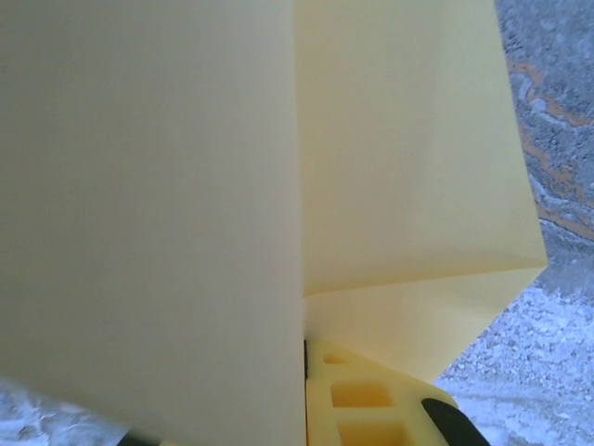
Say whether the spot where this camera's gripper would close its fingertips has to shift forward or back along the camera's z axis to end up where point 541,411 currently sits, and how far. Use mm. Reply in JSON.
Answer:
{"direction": "forward", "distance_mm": 20}

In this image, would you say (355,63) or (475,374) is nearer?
(355,63)

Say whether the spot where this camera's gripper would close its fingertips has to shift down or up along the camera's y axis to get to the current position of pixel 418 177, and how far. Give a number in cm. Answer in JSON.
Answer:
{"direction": "up", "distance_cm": 4.6}

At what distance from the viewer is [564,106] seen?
0.081 meters

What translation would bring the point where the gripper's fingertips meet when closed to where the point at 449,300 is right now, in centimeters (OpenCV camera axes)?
(3.9, -1.5, 0.3)

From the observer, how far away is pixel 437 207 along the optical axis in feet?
0.283

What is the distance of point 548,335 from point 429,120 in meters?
0.074

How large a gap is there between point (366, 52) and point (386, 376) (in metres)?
0.068

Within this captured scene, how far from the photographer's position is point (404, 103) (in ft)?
0.260

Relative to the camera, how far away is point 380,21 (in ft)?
0.246

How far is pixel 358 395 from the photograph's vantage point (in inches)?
2.76

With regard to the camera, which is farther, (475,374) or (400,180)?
(475,374)

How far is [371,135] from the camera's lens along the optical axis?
3.30 inches

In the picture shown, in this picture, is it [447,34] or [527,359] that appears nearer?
[447,34]

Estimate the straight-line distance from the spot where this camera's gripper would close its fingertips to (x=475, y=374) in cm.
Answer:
5.7

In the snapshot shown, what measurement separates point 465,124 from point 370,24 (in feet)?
0.096

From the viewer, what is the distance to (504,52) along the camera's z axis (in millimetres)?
78

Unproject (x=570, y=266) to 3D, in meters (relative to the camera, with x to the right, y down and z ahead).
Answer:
(0.072, 0.011, 0.095)

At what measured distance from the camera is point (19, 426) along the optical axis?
13.8 cm

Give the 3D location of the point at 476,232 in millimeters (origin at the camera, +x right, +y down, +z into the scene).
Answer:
(43, 2, 87)

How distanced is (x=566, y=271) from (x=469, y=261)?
0.029 meters

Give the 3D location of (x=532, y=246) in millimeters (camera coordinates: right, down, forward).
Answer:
(60, 6, 92)

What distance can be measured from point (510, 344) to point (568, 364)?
0.73 inches

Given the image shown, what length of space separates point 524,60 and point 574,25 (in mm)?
11

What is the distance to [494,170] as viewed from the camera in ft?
0.268
